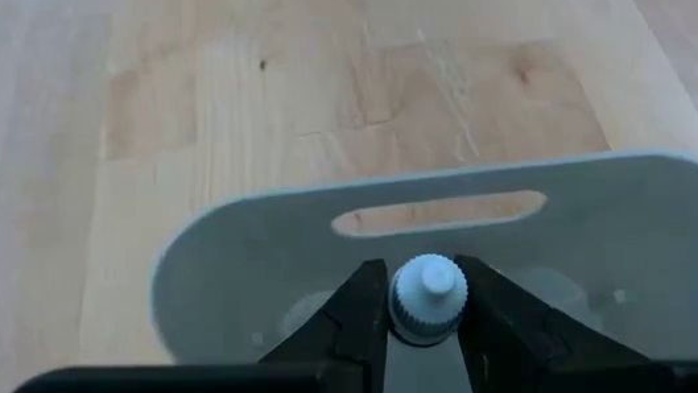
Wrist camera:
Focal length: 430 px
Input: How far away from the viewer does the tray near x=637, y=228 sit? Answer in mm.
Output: ~115 mm.
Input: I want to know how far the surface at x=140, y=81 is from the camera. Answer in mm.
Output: ~212 mm.
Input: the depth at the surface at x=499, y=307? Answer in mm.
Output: ~74 mm.
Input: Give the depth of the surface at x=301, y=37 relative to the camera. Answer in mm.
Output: ~213 mm.
